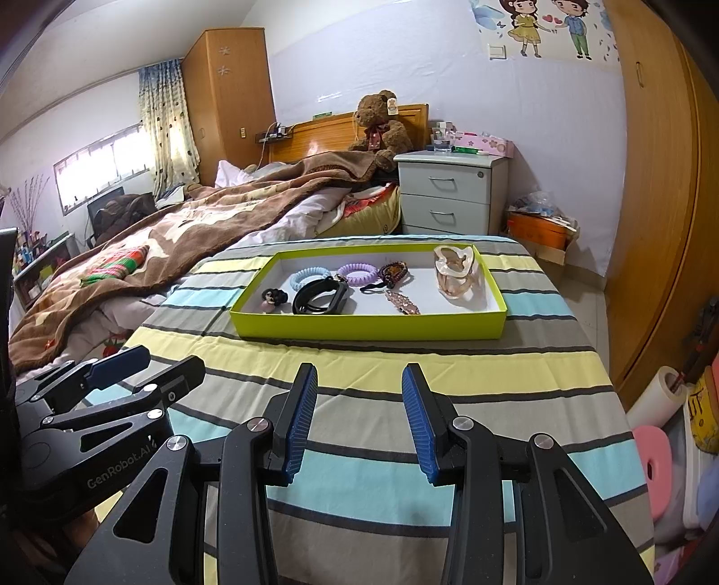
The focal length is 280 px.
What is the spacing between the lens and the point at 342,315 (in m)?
0.25

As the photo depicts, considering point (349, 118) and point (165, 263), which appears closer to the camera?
point (165, 263)

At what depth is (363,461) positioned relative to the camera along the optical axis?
16.5 cm

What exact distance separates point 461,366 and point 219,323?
276 mm

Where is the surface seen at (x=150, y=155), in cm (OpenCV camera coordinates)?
(-200.1, -141.8, 182.2)

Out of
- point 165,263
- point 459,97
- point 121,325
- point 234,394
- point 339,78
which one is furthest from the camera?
point 339,78

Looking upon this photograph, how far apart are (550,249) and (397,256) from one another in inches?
39.50

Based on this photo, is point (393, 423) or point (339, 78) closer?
point (393, 423)

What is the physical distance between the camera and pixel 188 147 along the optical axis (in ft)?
6.65

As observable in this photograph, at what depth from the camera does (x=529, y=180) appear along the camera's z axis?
42.22 inches

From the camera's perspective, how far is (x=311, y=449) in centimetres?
17.5

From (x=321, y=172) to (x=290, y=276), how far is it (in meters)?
0.86

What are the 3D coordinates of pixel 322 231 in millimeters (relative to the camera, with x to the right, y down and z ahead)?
(-119, -239, 914)

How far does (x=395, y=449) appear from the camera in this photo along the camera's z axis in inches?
6.68

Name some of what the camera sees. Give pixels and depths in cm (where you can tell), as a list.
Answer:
- sparkly barrette (403,303): 29.8 cm
- blue coil hair tie (308,273)
- purple coil tie (357,272)
- lime-green tray (369,327): 25.1 cm
- pink bead (268,306): 31.0 cm
- brown clip (393,272): 34.6 cm

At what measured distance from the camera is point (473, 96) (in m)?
1.03

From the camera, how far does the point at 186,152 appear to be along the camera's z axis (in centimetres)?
204.1

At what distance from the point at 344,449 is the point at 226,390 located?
125mm
